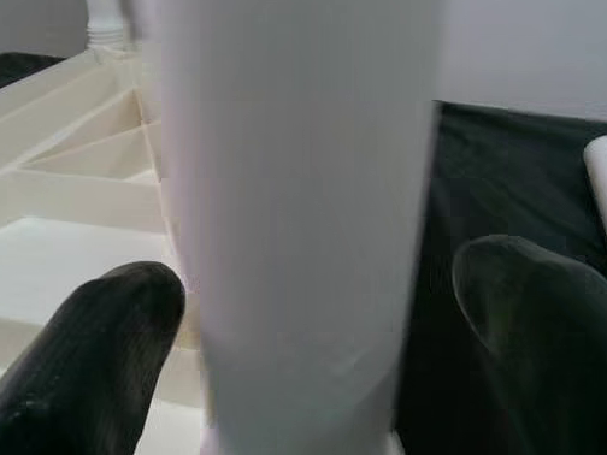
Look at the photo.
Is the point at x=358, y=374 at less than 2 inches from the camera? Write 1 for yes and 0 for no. 0
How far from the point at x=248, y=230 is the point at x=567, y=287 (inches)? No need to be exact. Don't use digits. two inches
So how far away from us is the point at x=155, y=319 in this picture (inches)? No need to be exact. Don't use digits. three inches
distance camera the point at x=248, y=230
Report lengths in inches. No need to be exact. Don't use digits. three inches
